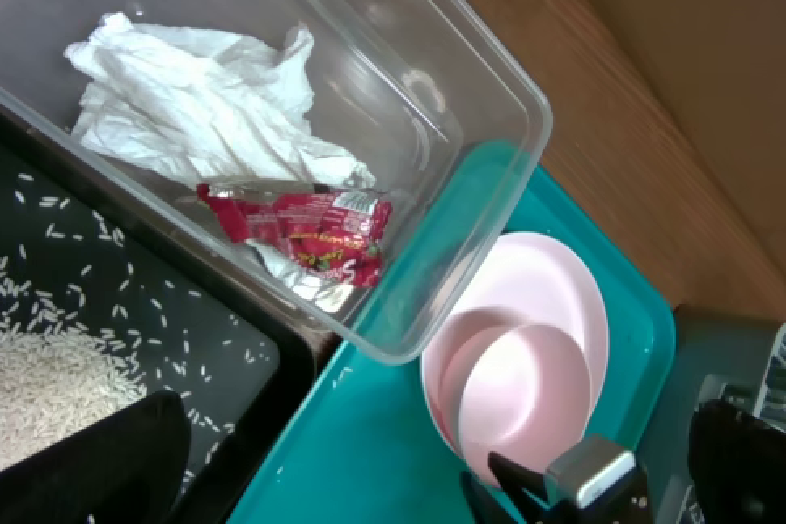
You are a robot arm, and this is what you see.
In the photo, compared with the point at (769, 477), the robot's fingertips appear higher.
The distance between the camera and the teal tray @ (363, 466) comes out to 359mm.
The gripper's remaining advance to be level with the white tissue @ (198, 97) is 203mm.
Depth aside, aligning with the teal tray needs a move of 55mm left and 228mm down.
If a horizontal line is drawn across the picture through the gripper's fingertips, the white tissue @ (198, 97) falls above it.
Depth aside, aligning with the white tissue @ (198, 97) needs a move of 126mm left and 17mm up.
